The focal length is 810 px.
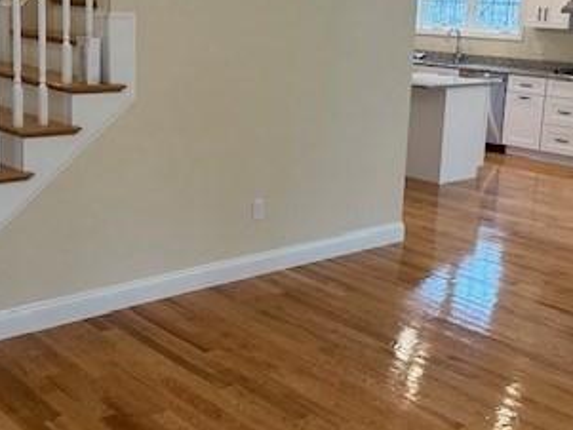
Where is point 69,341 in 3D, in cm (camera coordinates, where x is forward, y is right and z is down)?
(350, -93, 54)

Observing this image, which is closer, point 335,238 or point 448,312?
point 448,312

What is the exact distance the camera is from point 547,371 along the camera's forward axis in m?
3.39

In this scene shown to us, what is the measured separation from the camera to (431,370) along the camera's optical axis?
335 cm

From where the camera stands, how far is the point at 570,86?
7.62 metres

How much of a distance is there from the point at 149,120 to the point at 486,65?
5.95 meters

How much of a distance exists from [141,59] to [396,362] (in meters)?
1.74

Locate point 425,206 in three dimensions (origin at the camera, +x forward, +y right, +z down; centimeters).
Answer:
(603, 103, -7)

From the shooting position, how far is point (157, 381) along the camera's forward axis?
316 centimetres

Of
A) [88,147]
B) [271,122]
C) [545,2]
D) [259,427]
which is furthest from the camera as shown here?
[545,2]

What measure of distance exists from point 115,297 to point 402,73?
2227 mm

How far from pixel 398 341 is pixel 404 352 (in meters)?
0.12

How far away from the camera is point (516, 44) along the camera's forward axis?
8.67m

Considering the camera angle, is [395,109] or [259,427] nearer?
[259,427]

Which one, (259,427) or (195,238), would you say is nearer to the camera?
(259,427)

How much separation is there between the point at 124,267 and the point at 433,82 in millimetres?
3555

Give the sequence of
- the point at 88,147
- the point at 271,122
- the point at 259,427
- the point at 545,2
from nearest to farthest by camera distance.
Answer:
the point at 259,427
the point at 88,147
the point at 271,122
the point at 545,2

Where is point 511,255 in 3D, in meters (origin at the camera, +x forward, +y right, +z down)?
(4.93, 1.36, 0.24)

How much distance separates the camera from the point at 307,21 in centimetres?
427

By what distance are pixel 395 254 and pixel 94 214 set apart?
1967 mm

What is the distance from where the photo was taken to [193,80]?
3844 millimetres

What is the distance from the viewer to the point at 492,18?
352 inches

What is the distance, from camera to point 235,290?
4.18m
